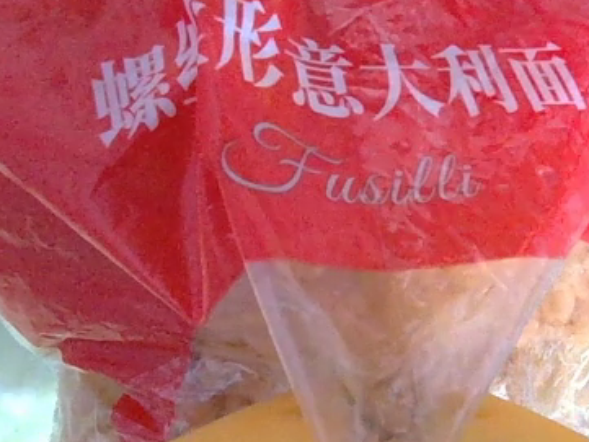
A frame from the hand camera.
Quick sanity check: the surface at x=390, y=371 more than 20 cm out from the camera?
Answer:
No
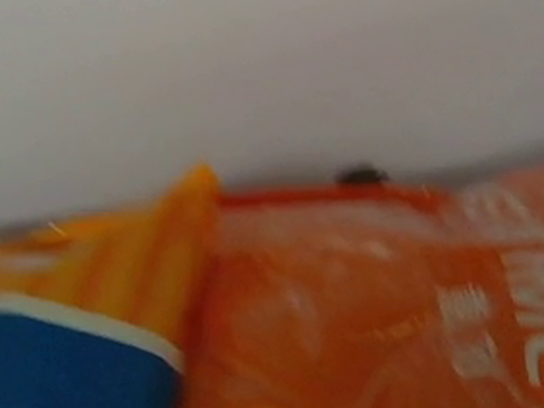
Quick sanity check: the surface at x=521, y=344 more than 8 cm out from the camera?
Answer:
Yes
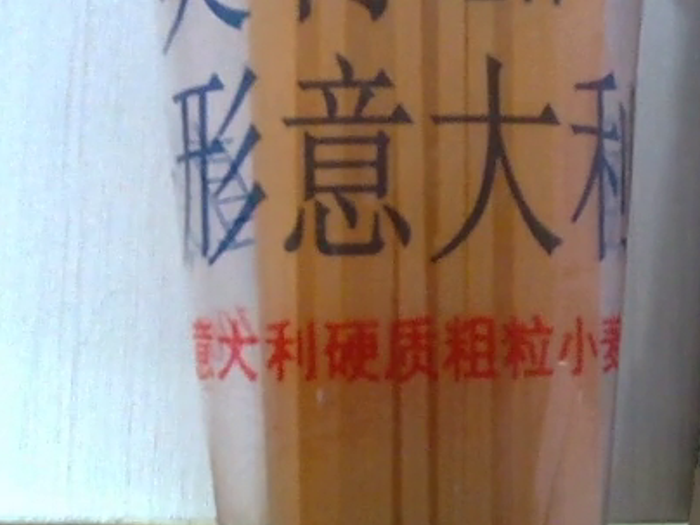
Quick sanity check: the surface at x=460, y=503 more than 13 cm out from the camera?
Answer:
No
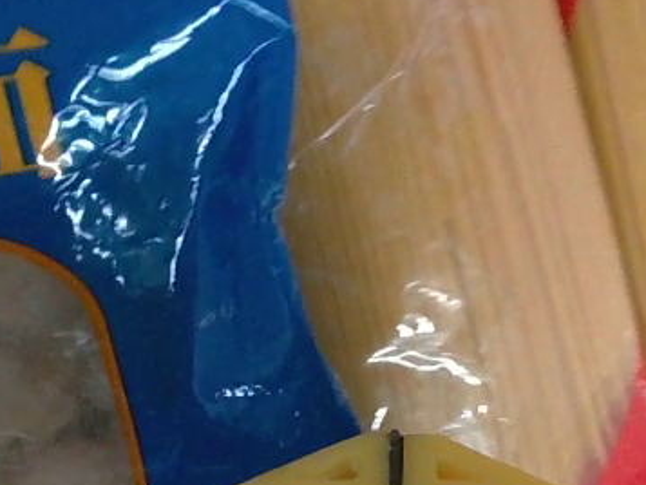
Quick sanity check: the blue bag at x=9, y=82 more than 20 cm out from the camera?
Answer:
No
